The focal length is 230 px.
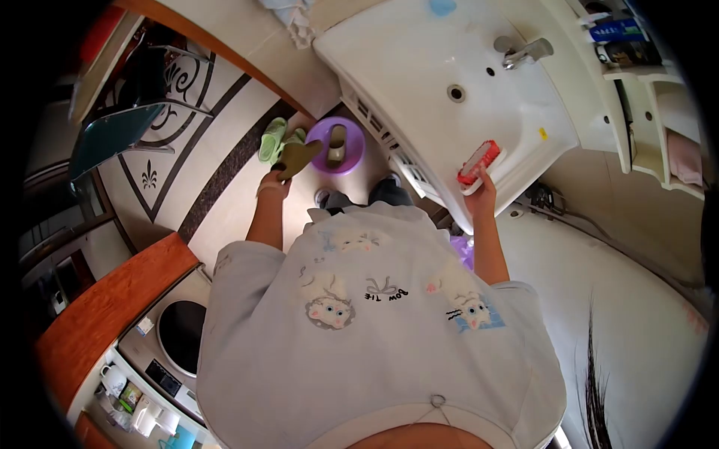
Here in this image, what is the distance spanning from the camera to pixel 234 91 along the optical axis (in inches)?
40.70

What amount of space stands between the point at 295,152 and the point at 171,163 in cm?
137.7

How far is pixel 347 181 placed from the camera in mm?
1214

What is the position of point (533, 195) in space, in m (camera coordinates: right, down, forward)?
(0.615, -0.166, 0.693)

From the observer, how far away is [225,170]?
1186 millimetres

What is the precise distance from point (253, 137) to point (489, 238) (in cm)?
130.9

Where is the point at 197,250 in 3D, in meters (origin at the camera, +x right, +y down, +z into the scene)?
(-1.297, 0.085, 1.362)

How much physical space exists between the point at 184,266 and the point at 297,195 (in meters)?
0.940

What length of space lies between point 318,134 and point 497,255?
100.5 centimetres

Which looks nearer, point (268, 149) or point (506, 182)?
point (506, 182)

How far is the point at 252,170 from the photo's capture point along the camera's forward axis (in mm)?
1192

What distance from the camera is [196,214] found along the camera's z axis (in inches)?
50.00

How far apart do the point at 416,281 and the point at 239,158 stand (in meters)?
1.364

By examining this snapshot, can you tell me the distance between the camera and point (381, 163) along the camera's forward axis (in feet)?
4.005

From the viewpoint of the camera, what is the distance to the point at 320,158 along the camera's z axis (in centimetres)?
111.0

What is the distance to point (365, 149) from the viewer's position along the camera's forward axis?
112.1cm

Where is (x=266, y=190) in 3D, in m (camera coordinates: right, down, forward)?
(-0.224, -0.106, 0.450)

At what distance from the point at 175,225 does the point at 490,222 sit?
1901mm

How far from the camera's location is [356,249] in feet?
0.974

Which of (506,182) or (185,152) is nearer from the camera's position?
(506,182)
